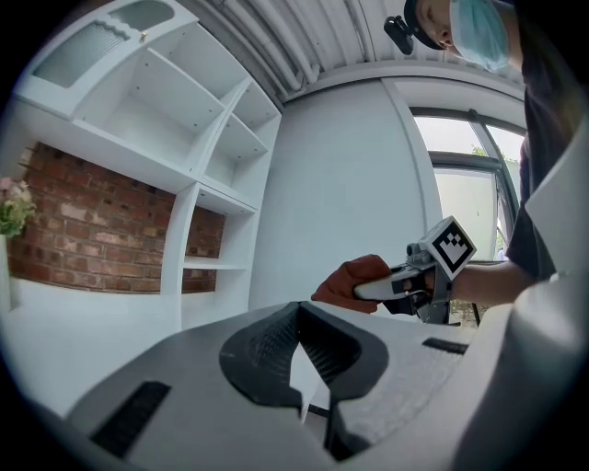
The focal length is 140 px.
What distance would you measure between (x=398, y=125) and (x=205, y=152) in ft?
3.81

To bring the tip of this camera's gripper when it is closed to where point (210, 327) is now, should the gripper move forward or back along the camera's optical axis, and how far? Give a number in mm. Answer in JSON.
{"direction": "back", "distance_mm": 49}

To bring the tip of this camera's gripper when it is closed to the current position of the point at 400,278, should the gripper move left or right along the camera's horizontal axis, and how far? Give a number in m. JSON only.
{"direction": "right", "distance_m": 0.142}

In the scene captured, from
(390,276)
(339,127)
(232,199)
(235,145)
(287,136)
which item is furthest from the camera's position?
(287,136)

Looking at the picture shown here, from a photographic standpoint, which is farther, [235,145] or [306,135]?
[306,135]

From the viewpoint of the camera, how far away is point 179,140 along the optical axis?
0.45 metres

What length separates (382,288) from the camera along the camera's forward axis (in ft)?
0.59

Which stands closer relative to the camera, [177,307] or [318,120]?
[177,307]

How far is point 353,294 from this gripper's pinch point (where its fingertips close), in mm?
147

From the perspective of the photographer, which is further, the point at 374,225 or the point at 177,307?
the point at 374,225

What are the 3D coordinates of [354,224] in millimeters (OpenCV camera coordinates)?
(319, -53, 731)

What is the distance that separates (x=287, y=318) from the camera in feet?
0.28

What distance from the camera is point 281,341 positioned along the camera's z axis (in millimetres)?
77

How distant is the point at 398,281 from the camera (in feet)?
0.55

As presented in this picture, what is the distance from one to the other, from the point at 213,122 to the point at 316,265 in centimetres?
85.4

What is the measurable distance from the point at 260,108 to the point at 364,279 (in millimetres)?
994

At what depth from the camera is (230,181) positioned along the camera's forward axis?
72.9 cm

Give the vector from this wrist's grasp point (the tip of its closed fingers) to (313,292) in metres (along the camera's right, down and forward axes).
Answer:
(0.088, 0.283, 0.650)

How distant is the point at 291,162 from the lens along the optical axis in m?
1.03

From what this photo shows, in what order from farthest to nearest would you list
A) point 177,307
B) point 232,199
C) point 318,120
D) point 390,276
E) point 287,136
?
point 287,136
point 318,120
point 232,199
point 177,307
point 390,276

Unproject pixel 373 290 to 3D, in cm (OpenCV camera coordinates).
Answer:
(11.8, 8.8, 19.1)

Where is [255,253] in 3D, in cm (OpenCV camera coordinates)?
(-30.9, 14.9, 101.0)

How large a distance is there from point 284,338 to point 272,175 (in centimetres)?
117.0

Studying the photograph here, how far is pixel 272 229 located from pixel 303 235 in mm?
245

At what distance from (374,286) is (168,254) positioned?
60.3 cm

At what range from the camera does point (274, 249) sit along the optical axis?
3.072ft

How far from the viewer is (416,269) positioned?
16.5 cm
